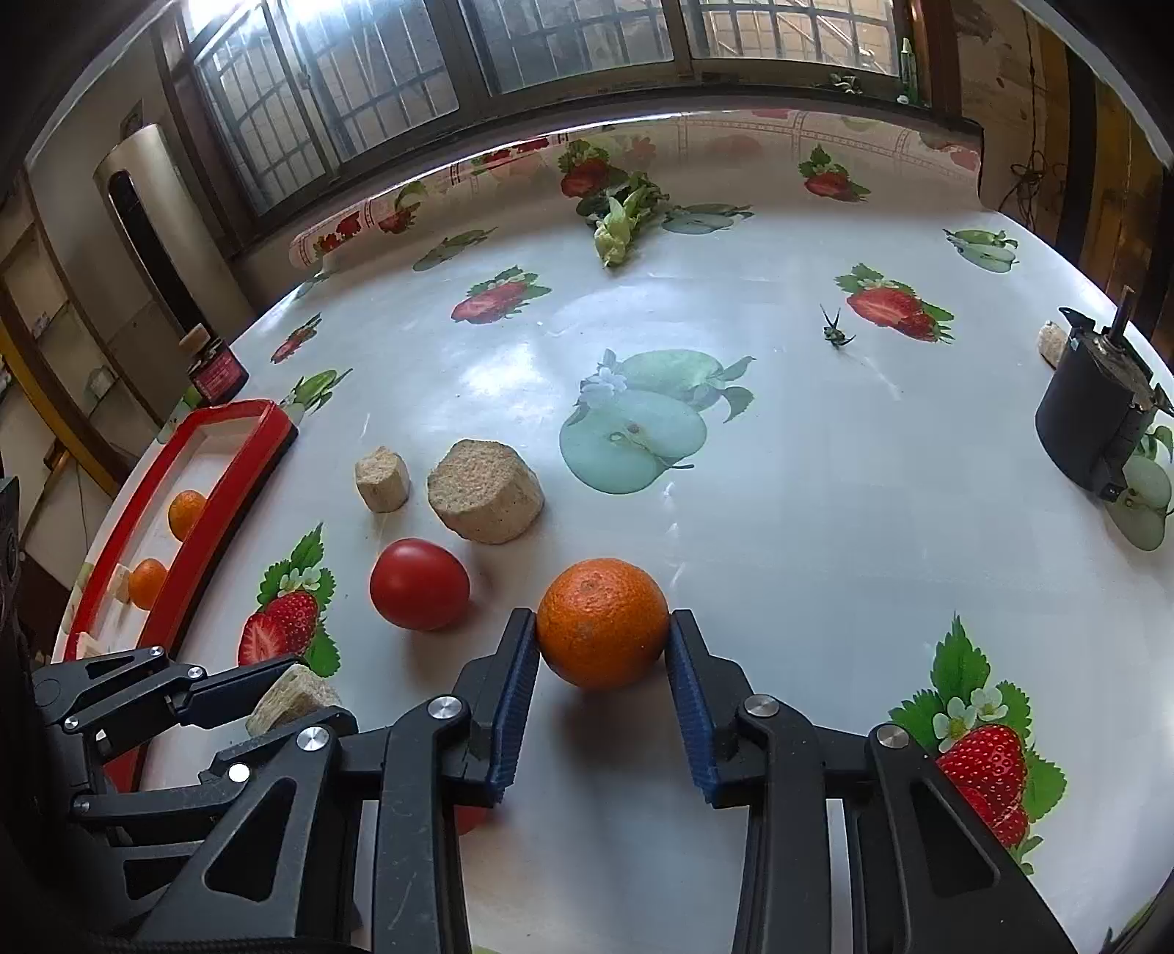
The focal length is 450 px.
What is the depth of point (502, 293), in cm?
29.8
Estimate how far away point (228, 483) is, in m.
0.199
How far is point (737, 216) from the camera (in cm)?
31.9
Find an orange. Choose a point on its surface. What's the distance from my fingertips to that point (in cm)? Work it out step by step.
Where the fingertips would meet: pixel (602, 629), depth ≈ 12.9 cm
Orange: pixel (601, 622), depth ≈ 10.7 cm
Ahead = object depth − fingertip depth = 10.7 − 12.9 = -2.2 cm
Right of the fingertips ≈ -0.1 cm
Down from the fingertips ≈ -0.8 cm
Total distance = √(ahead² + right² + down²) = √((-2.2)² + (-0.1)² + (-0.8)²) = 2.3 cm
